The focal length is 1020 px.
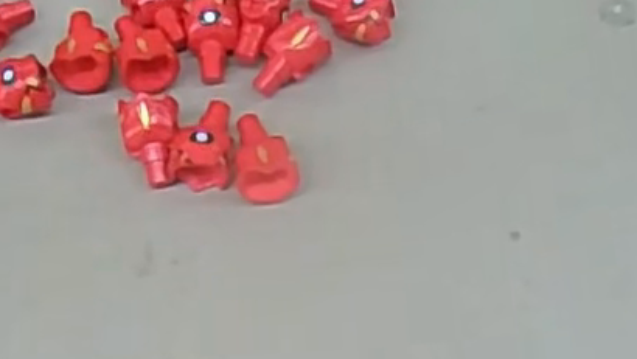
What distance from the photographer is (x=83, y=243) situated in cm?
28.1

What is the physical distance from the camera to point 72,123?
297 millimetres

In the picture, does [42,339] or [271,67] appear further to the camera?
[271,67]

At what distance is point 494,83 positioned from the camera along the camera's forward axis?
301 mm

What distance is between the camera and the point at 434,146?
0.293 meters

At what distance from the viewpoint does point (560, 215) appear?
0.930 ft

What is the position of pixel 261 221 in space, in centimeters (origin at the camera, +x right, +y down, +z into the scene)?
(-1.6, 1.2, 28.4)

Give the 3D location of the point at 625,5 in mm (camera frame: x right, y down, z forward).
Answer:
(93, -53, 311)

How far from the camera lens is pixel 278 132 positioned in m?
0.292

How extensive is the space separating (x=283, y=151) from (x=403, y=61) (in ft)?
0.164

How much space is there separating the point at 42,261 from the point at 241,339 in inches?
2.33

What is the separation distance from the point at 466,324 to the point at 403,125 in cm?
6.1

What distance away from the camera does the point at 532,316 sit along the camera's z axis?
0.271m

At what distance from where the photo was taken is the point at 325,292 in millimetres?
276

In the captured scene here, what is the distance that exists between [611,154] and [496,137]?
0.107ft

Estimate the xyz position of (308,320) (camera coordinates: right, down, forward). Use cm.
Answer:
(-0.3, 3.8, 27.3)

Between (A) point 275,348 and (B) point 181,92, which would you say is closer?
(A) point 275,348

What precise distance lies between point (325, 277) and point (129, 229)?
5.6 cm

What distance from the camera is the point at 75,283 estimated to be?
10.86 inches

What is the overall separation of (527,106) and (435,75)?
0.028 metres

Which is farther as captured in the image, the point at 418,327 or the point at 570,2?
the point at 570,2
